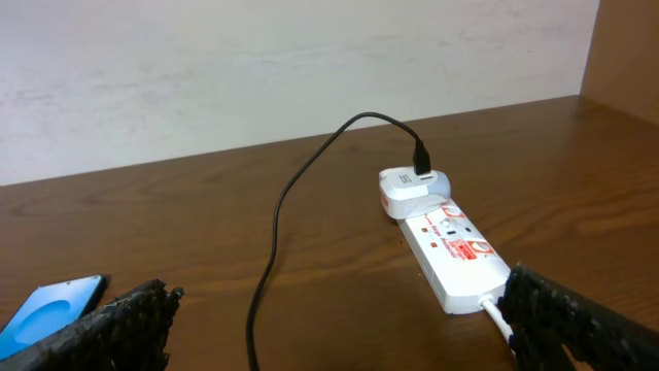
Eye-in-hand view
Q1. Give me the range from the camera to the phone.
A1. around 32.7 cm

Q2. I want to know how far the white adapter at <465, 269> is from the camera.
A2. around 27.9 cm

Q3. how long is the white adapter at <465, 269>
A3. around 14.9 cm

